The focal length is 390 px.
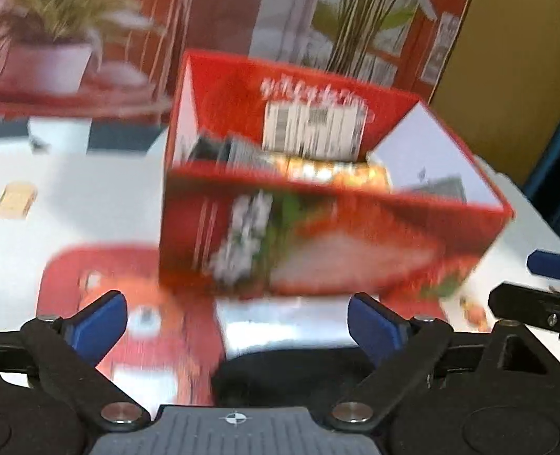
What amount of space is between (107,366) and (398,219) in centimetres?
24.3

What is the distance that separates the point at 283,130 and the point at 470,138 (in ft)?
1.648

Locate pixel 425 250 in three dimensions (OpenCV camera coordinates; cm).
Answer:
(12.6, 2.1, 32.2)

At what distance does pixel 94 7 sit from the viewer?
46.6 centimetres

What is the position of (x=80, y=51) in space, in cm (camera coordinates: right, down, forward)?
(-30.8, -27.4, 50.8)

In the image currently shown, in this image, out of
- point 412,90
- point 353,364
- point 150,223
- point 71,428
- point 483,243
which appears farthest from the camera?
point 412,90

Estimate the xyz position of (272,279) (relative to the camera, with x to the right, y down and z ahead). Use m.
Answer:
(-0.006, 0.043, 0.321)

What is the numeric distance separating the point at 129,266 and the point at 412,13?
618mm

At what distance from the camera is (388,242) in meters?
0.307

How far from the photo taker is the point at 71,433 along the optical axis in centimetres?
5.0

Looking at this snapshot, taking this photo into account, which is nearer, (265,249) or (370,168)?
(265,249)

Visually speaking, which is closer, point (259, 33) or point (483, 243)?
point (483, 243)

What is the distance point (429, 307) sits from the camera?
14.92 inches

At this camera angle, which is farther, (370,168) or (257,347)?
(370,168)

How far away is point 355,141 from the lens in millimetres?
495

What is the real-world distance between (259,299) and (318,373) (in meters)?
0.090

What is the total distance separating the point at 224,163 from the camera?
26.7 cm

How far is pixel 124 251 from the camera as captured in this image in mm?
333

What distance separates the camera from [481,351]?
81 millimetres

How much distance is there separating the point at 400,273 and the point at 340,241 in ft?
0.267

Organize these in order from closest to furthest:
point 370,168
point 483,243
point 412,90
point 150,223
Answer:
point 483,243, point 150,223, point 370,168, point 412,90

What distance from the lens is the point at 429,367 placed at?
75 millimetres

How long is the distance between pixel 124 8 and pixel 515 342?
1.996ft
